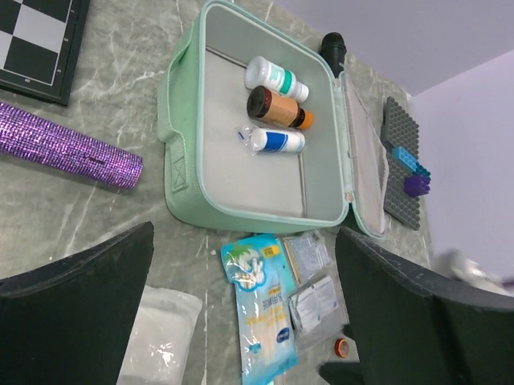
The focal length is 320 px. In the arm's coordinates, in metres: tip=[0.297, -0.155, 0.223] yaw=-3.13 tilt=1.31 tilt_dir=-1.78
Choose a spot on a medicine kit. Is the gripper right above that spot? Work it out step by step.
Medicine kit: at (178, 119)
Going straight down, the gripper lands at: (114, 268)
Offset right in the picture ~ 0.025 m
Offset up in the picture ~ 0.149 m
Picture right, in the arm's axes = (cos(yaw), sin(yaw)) = (cos(-3.13), sin(-3.13)) = (-1.000, -0.012)
Picture up, in the arm's axes = (-sin(yaw), cos(yaw)) = (0.012, -1.000)
Move = offset right * picture right + offset up * picture up = 0.025 * (-1.000, -0.012) + 0.149 * (0.012, -1.000) = (-0.023, -0.149) m
New position = tip + move = (0.297, -0.155) + (-0.023, -0.149) = (0.274, -0.304) m
Length of the move = sqrt((-0.023)**2 + (-0.149)**2) = 0.151 m
Lined up (within 0.02 m)? 0.151 >= 0.02, so no
